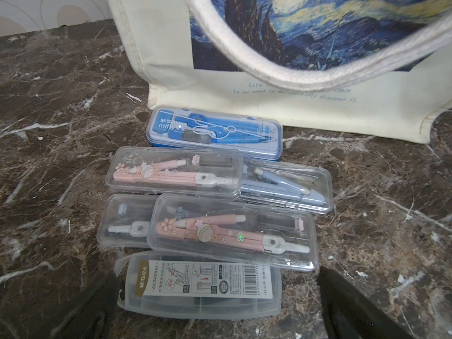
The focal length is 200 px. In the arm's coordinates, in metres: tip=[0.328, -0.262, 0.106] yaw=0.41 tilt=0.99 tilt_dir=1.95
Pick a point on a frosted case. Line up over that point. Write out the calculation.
Frosted case: pixel (200, 286)
Where the gripper would land: (213, 284)
Error right in the image ≈ -0.010 m
Error up in the image ≈ -0.001 m
Image right, in the arm's axes = (cos(yaw), sin(yaw)) = (cos(0.41), sin(0.41)) = (0.917, 0.399)
Image up, in the arm's axes = (-sin(yaw), cos(yaw)) = (-0.399, 0.917)
Move = error right · image right + error up · image up = -0.010 · (0.917, 0.399) + (-0.001) · (-0.399, 0.917) = (-0.009, -0.005) m
Target = tip + move = (0.328, -0.262) + (-0.009, -0.005) = (0.319, -0.267) m
Length of the move = √((-0.009)² + (-0.005)²) = 0.010 m
Lined up already (within 0.02 m)? 0.010 < 0.02, so yes
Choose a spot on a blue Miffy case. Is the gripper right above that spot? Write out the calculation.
Blue Miffy case: pixel (213, 131)
Where the gripper would land: (213, 284)
Error right in the image ≈ 0.000 m
Error up in the image ≈ 0.147 m
Image right, in the arm's axes = (cos(yaw), sin(yaw)) = (cos(0.41), sin(0.41)) = (0.917, 0.399)
Image up, in the arm's axes = (-sin(yaw), cos(yaw)) = (-0.399, 0.917)
Move = error right · image right + error up · image up = 0.000 · (0.917, 0.399) + 0.147 · (-0.399, 0.917) = (-0.059, 0.135) m
Target = tip + move = (0.328, -0.262) + (-0.059, 0.135) = (0.269, -0.127) m
Length of the move = √((-0.059)² + 0.135²) = 0.147 m
Lined up (within 0.02 m)? 0.147 ≥ 0.02, so no
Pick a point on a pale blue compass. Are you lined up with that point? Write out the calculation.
Pale blue compass: pixel (286, 184)
Where the gripper would land: (213, 284)
Error right in the image ≈ 0.077 m
Error up in the image ≈ 0.087 m
Image right, in the arm's axes = (cos(yaw), sin(yaw)) = (cos(0.41), sin(0.41)) = (0.917, 0.399)
Image up, in the arm's axes = (-sin(yaw), cos(yaw)) = (-0.399, 0.917)
Move = error right · image right + error up · image up = 0.077 · (0.917, 0.399) + 0.087 · (-0.399, 0.917) = (0.036, 0.111) m
Target = tip + move = (0.328, -0.262) + (0.036, 0.111) = (0.364, -0.151) m
Length of the move = √(0.036² + 0.111²) = 0.117 m
Lined up (within 0.02 m)? 0.117 ≥ 0.02, so no
